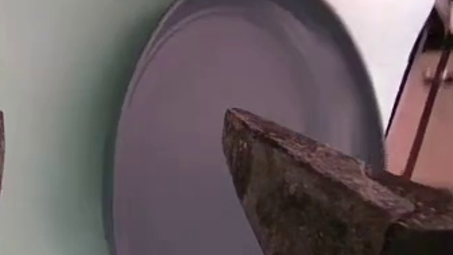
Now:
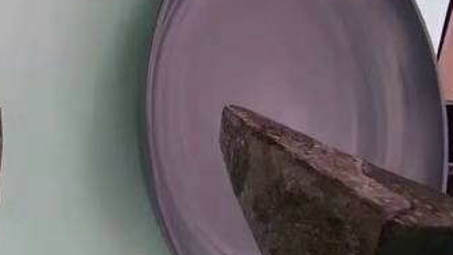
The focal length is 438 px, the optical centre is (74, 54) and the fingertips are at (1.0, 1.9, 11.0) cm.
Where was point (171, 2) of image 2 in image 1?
[153, 43]
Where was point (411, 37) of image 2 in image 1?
[363, 106]
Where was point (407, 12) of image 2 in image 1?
[362, 84]
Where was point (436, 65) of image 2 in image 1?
[383, 140]
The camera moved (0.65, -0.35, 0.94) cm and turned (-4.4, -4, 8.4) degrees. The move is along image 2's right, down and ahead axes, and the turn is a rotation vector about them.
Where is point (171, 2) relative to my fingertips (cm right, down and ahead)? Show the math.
In image 1: (153, 43)
Lens distortion: small, but the point shifts too little to triangulate reliably
Depth ≈ 17.5 cm
Right of the camera = (x - centre x) × depth / focal length = (171 - 74) × 17.5 / 438 = 3.9 cm
Down from the camera = (y - centre y) × depth / focal length = (2 - 54) × 17.5 / 438 = -2.1 cm
Offset = (right, down, depth) - fingertips = (3.9, -2.1, 17.5) - (1.0, 1.9, 11.0) = (2.9, -4.0, 6.5) cm
Between the fingers? no
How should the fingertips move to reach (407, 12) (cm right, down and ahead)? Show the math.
In image 1: (362, 84)
Lens distortion: small
Corrected for the turn = (362, 84) rotated by (4.4, 4, -8.4) degrees = (407, 4)
Parallax in y = 4 - 12 = -8 px, too small to triangulate
Depth ≈ 22.4 cm
Right of the camera ≈ 17.3 cm
Down from the camera ≈ -2.2 cm
Offset = (right, down, depth) - fingertips = (17.3, -2.2, 22.4) - (1.0, 1.9, 11.0) = (16.3, -4.1, 11.4) cm
Between the fingers? no
